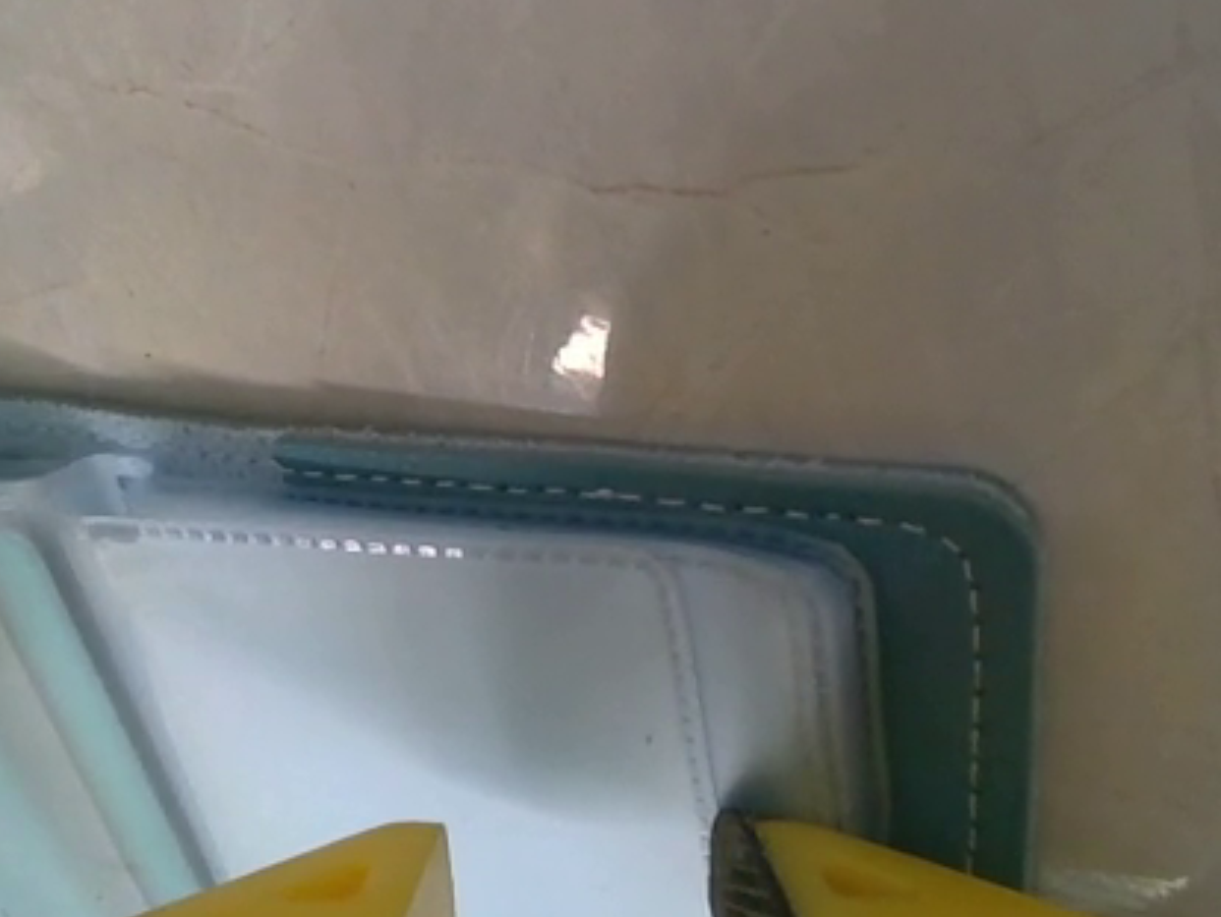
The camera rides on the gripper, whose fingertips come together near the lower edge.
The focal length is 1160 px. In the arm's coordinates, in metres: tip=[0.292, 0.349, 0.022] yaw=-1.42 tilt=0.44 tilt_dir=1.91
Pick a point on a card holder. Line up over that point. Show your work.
Card holder: at (473, 647)
Going straight down, the gripper lands at: (609, 852)
Gap right in the image ≈ -0.011 m
Gap up in the image ≈ 0.018 m
Image right, in the arm's axes = (cos(yaw), sin(yaw)) = (cos(-1.42), sin(-1.42)) = (0.150, -0.989)
Image up, in the arm's axes = (-sin(yaw), cos(yaw)) = (0.989, 0.150)
Move = gap right × image right + gap up × image up = -0.011 × (0.150, -0.989) + 0.018 × (0.989, 0.150) = (0.016, 0.014) m
New position = tip + move = (0.292, 0.349) + (0.016, 0.014) = (0.308, 0.363) m
Length of the move = √(0.016² + 0.014²) = 0.021 m
Lined up before the move (within 0.02 m)? 0.021 ≥ 0.02, so no
